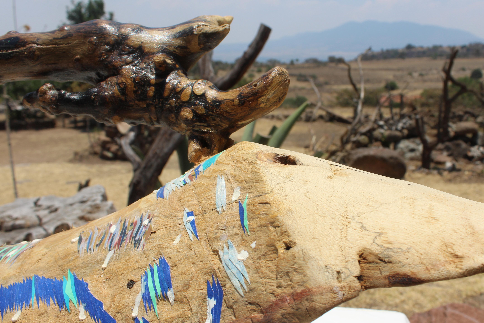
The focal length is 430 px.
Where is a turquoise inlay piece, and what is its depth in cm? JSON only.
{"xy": [151, 290], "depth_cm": 35.1}
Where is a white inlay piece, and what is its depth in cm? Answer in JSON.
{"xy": [209, 321], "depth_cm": 34.4}
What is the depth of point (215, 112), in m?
0.39
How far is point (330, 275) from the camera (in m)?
0.33
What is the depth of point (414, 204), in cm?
35.1
